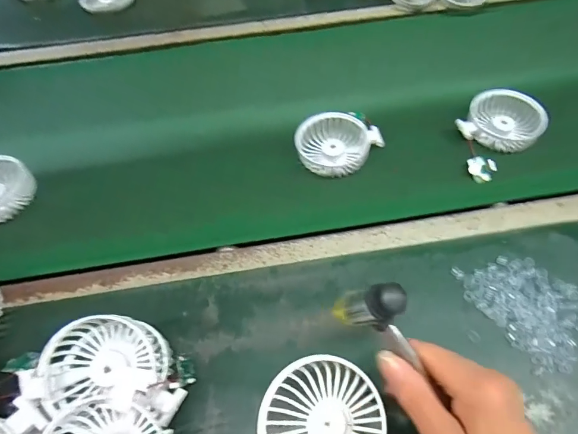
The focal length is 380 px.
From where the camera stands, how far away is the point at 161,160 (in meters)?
0.540

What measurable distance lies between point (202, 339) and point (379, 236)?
210 mm

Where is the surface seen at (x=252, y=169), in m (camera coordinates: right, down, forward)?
(-0.055, -0.073, 0.590)

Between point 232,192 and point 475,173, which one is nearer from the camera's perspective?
point 475,173

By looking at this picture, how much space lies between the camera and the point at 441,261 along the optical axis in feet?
1.264

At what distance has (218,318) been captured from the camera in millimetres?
387

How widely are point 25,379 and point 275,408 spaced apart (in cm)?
19.8

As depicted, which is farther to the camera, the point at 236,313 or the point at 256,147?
the point at 256,147

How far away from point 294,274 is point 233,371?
109mm

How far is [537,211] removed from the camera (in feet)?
1.351

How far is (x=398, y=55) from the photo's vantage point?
2.051 feet

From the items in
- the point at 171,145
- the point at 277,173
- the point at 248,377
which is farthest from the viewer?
the point at 277,173

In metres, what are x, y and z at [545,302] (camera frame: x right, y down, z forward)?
(0.249, 0.083, 0.348)

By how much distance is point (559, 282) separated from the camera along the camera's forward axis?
1.168ft

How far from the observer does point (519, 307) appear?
0.347 metres

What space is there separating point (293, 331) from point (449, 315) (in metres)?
0.153

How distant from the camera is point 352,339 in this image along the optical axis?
35.9cm

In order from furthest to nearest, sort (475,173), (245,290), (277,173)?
(277,173) > (475,173) > (245,290)

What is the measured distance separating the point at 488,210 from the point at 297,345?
0.874 feet

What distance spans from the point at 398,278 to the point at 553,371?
0.157 metres

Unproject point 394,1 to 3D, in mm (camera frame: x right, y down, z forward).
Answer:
(183, -375, 649)

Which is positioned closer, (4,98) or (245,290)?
(245,290)

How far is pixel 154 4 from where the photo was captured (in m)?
0.725
